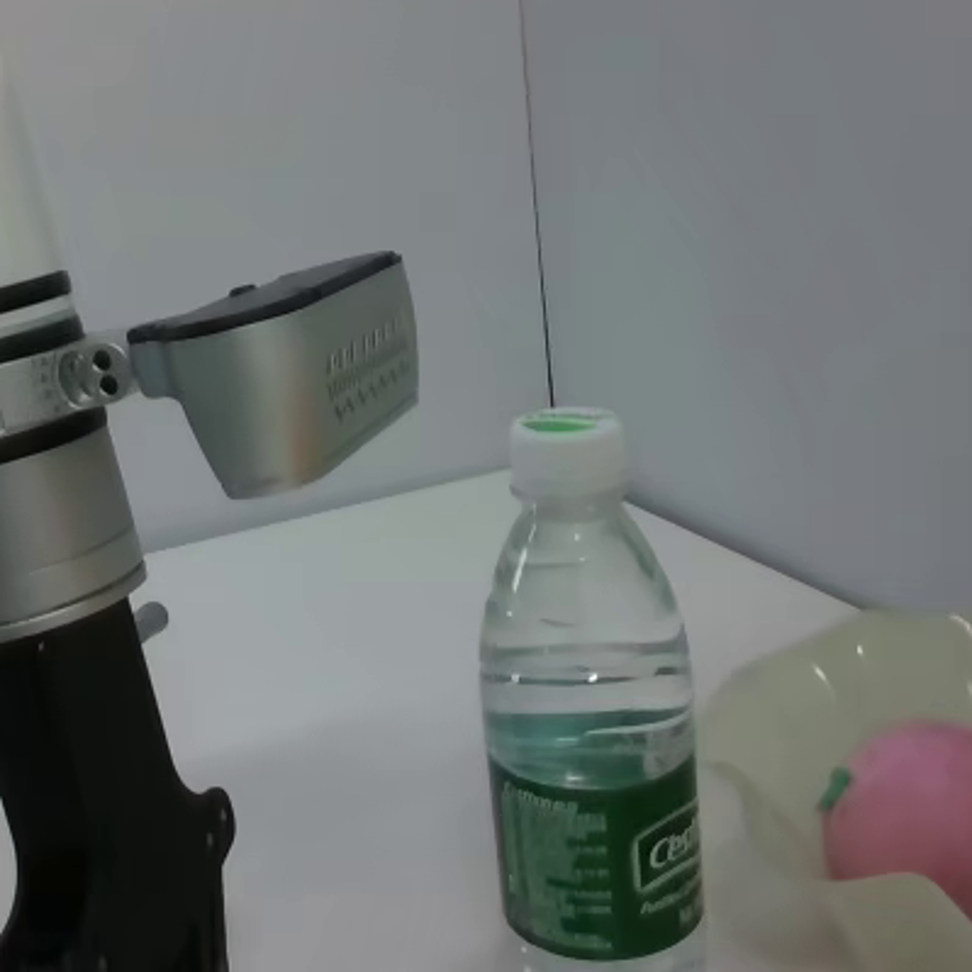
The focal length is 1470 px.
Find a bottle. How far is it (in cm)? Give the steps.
Location: (585, 668)
Opposite edges: (484, 696), (691, 687)
Apparent span = sqrt((691 - 484)**2 + (696 - 687)**2) = 207 px
True span ~ 5.7 cm
Distance from the camera = focal length * true span / apparent span = 1470 * 5.7 / 207 = 40.5 cm
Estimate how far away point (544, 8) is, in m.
0.868
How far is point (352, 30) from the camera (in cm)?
86.1
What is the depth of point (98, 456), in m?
0.366
